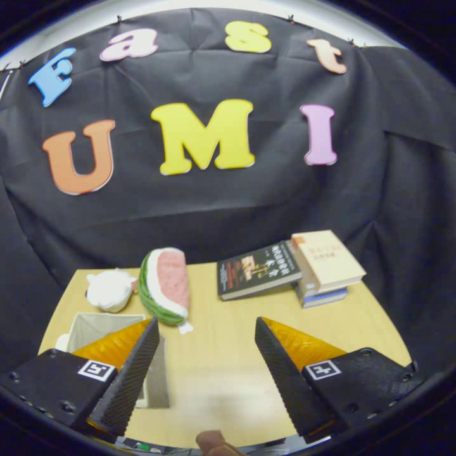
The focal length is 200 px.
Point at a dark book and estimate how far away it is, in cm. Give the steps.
Position in the image: (258, 269)
Endpoints: (217, 283), (296, 259)
Span in pixels = sqrt((296 - 217)^2 + (283 - 259)^2) = 83 px
Physical span: about 26.4 cm
Distance from the camera = focal length * physical span / span in pixels = 200 * 26.4 / 83 = 63.6 cm
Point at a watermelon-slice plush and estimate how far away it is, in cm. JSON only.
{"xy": [167, 285], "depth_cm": 53.2}
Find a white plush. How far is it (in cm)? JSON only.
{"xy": [111, 290], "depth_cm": 54.4}
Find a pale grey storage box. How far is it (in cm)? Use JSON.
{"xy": [101, 326], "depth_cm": 39.8}
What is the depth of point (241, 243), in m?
0.895
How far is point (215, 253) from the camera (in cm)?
90.3
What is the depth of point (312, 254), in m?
0.594
